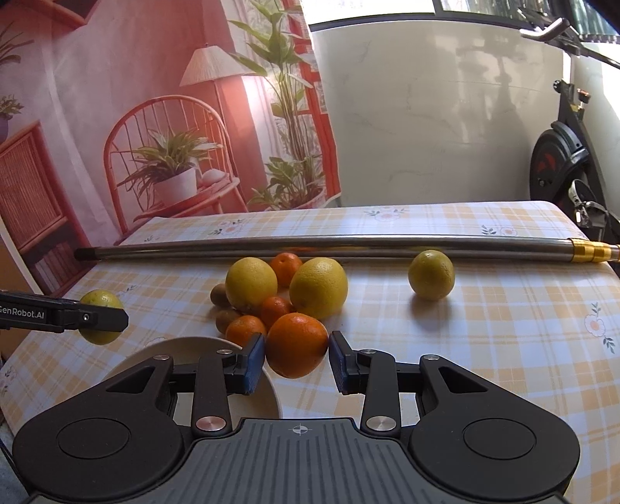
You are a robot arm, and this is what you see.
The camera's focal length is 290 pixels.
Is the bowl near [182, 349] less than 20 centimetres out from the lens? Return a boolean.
False

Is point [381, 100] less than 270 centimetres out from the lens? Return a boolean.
True

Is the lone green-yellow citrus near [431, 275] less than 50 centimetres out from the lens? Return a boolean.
True

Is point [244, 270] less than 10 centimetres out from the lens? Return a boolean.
False

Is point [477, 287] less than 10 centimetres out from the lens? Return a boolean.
False

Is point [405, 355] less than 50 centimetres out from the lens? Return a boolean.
True

